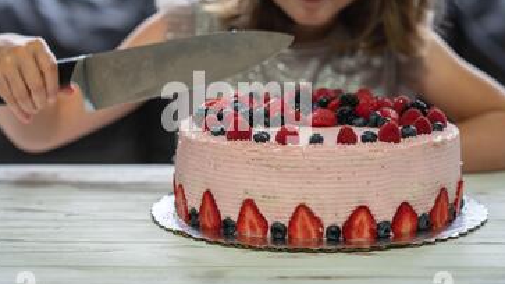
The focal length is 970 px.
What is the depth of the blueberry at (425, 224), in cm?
113.5
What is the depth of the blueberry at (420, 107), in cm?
124.1
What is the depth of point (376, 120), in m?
1.18
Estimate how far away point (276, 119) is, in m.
1.19
